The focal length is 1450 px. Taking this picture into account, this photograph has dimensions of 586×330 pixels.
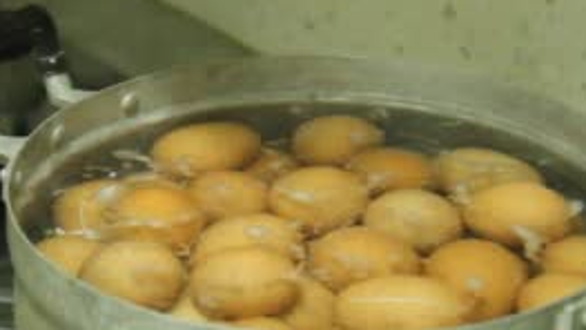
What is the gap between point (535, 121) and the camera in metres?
0.86

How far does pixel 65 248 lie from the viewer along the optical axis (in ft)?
2.52

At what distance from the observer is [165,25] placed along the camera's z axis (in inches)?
61.9

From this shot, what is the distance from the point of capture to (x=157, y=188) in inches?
32.0

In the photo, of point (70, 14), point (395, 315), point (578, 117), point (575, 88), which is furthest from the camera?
point (70, 14)

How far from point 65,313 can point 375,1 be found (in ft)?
2.35

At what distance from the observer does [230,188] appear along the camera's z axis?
32.5 inches

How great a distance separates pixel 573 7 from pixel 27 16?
0.44 m

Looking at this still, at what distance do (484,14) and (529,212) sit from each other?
1.52ft

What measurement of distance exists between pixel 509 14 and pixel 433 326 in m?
0.56

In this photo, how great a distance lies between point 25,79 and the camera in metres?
1.18

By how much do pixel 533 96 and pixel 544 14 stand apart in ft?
1.12

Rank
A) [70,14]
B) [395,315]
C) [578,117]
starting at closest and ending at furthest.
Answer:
1. [395,315]
2. [578,117]
3. [70,14]

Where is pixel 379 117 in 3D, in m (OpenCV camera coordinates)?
(0.05, -0.03, 0.89)

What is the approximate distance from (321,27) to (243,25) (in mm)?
130

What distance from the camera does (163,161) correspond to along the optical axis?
856 millimetres

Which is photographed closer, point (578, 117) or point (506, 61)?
point (578, 117)

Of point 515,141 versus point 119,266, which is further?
point 515,141

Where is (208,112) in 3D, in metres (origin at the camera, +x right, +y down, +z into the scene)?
(-0.05, -0.03, 0.90)

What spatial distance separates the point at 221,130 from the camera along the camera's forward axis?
873mm

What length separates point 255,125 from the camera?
0.89 m

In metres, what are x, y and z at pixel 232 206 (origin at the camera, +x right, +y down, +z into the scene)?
(-0.03, 0.02, 0.82)

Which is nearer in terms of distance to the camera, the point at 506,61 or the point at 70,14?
the point at 506,61
